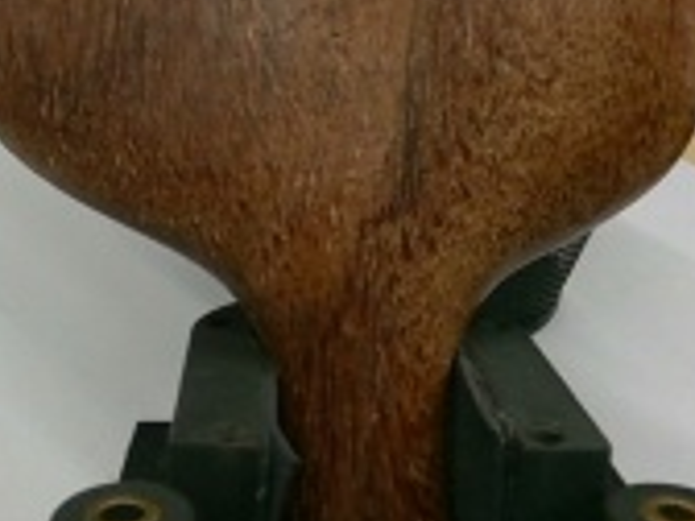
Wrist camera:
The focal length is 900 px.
Looking through the camera, pixel <155, 121> is about 8.5 cm away.
In camera coordinates, pixel <593, 208> has a depth of 9.2 cm.
Pixel <444, 299> lies at roughly 8.7 cm from the camera.
From the viewpoint of this photo, pixel <84, 146> is 8.6 cm away.
The range from the camera to pixel <196, 415> is 7.7 cm.
Pixel <150, 59> lies at roughly 8.5 cm from the camera.
